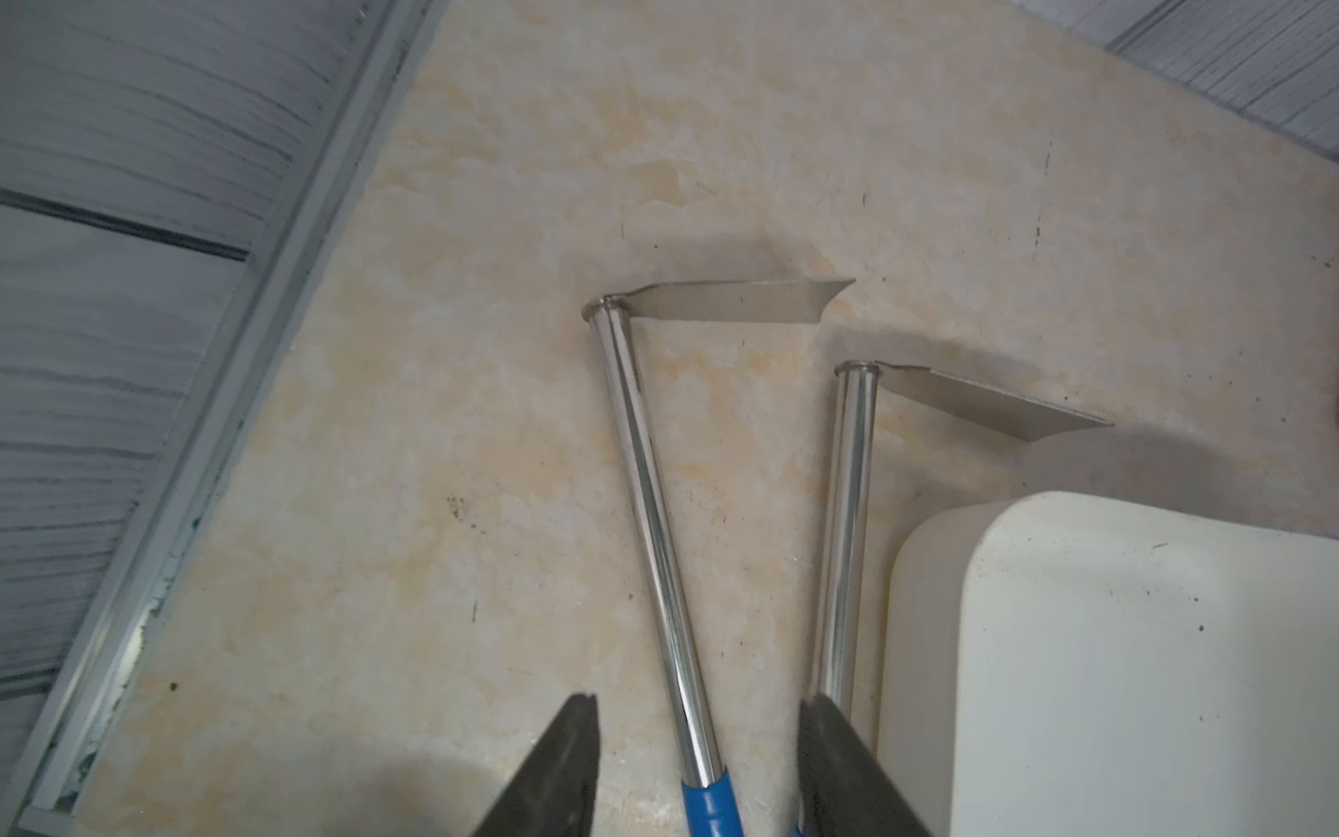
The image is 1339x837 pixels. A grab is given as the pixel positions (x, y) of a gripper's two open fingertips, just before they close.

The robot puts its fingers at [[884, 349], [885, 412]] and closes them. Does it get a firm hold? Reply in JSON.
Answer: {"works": true}

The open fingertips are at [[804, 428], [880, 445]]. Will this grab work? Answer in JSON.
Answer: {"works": true}

